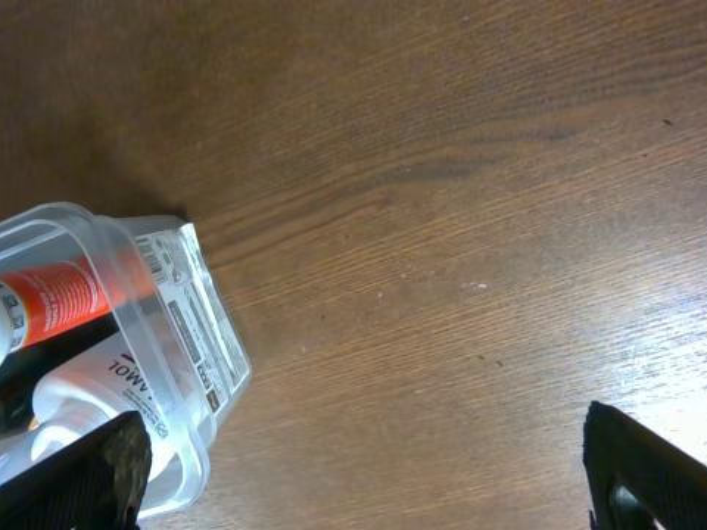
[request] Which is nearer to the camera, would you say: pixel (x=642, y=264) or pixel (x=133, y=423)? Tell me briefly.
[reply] Looking at pixel (x=642, y=264) and pixel (x=133, y=423), the camera sits closer to pixel (x=133, y=423).
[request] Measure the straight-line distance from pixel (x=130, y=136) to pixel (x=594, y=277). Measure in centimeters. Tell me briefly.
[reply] The straight-line distance between pixel (x=130, y=136) and pixel (x=594, y=277) is 26.8 cm.
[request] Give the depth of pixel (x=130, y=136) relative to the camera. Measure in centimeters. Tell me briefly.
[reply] The camera is separated from pixel (x=130, y=136) by 27.1 cm.
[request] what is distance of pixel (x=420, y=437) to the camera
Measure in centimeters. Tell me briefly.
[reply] Looking through the camera, pixel (x=420, y=437) is about 28.1 cm away.
